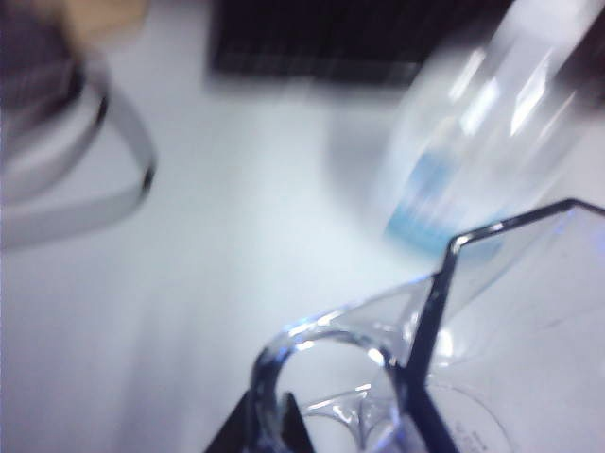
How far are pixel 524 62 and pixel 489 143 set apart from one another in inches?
1.37

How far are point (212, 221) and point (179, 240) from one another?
22 millimetres

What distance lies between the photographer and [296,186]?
0.890ft

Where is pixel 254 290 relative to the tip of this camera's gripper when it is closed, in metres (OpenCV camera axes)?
(-0.020, -0.005, 0.132)

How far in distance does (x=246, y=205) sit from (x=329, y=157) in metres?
0.070

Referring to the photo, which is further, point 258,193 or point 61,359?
point 258,193

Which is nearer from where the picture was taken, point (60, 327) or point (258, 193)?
point (60, 327)

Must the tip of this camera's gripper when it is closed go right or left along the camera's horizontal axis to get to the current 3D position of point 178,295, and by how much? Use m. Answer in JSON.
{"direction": "left", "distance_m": 0.058}

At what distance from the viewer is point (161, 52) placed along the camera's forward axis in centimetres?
33.1

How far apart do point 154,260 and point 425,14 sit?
27.0 cm

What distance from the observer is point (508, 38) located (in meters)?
0.176

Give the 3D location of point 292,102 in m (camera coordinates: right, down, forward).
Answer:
(-0.013, -0.093, 0.317)

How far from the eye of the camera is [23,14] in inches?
9.75

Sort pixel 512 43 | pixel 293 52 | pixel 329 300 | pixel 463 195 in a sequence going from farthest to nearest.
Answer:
pixel 293 52
pixel 329 300
pixel 463 195
pixel 512 43

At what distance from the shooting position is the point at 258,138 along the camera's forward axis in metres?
0.292

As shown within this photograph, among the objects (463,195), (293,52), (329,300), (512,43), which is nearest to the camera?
(512,43)

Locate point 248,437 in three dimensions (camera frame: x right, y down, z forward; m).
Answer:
(-0.012, 0.040, 0.081)

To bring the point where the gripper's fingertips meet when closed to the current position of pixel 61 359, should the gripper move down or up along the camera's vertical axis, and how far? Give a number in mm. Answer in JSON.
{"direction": "down", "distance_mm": 22}

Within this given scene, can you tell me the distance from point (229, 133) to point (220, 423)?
0.596ft

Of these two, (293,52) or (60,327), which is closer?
(60,327)

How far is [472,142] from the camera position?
0.192 meters

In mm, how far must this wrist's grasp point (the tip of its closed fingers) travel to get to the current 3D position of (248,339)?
119

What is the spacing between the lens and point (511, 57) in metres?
0.179

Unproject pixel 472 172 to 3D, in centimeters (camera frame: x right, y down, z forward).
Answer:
(7.3, -2.5, 19.5)

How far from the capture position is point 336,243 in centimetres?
25.0

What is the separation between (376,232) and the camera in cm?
25.7

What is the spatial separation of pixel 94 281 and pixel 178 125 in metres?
0.121
